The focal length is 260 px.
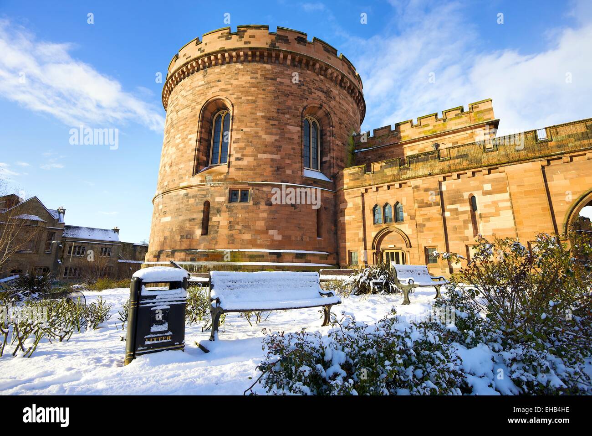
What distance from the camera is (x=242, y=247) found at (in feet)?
39.4

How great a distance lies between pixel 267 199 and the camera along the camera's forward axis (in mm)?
12578

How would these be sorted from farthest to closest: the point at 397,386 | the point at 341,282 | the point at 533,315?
the point at 341,282, the point at 533,315, the point at 397,386

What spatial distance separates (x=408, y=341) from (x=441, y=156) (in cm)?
1134

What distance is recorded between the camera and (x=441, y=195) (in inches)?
448

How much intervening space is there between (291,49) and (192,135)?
691 centimetres

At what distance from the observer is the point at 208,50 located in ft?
46.3

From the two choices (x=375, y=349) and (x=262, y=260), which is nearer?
(x=375, y=349)

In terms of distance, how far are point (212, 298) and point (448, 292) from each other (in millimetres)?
3928

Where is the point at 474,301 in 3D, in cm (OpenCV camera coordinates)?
(277, 129, 409)

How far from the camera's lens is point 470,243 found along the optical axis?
10.5 metres

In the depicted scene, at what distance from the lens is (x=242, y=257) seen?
38.7 feet

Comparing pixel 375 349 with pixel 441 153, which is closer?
pixel 375 349

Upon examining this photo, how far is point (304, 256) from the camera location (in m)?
12.4

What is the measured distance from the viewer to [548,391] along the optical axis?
7.55ft

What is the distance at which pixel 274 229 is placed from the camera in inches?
486

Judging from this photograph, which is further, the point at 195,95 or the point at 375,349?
the point at 195,95

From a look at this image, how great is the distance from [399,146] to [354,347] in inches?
613

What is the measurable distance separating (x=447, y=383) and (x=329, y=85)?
16.0m

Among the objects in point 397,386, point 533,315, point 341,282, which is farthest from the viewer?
point 341,282

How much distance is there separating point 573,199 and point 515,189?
5.25 ft

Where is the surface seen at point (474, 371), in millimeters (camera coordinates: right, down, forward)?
(1694, 1461, 2510)

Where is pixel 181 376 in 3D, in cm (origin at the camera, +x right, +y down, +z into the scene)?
(-113, 157, 262)
